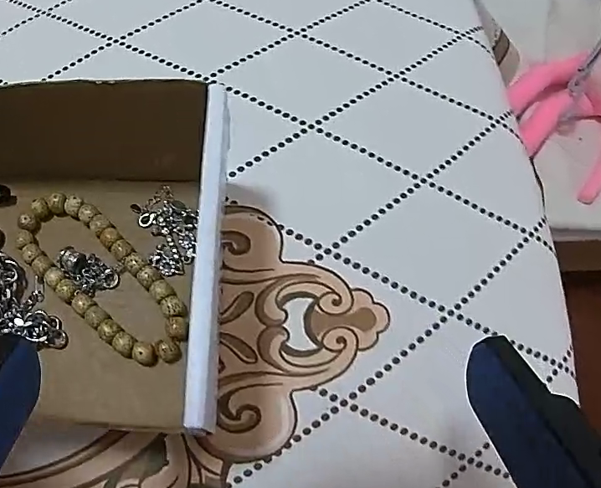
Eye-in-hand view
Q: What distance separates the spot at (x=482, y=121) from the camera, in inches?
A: Close to 10.6 inches.
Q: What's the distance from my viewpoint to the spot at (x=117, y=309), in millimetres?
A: Its depth is about 209 millimetres.
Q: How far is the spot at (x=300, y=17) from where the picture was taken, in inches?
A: The camera is 11.3 inches from the spot at (x=300, y=17).
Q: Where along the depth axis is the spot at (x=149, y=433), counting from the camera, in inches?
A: The depth is 7.6 inches.
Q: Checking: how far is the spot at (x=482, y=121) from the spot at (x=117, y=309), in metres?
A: Straight line: 0.211 metres.
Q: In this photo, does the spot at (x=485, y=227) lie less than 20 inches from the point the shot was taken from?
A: yes
